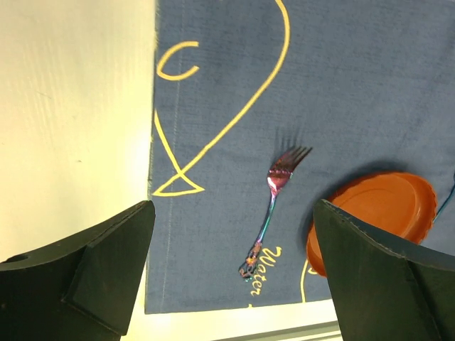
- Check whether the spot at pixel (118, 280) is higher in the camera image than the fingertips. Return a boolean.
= false
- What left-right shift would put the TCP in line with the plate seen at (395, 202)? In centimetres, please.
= right 20.7
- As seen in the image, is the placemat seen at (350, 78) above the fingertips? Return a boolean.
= true
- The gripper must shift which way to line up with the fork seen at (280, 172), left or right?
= right
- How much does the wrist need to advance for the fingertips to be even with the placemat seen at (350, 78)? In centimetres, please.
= 15.3
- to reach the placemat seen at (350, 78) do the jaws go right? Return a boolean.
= true
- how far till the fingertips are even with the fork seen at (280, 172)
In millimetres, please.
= 107
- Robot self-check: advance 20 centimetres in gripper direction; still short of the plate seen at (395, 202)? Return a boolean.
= false
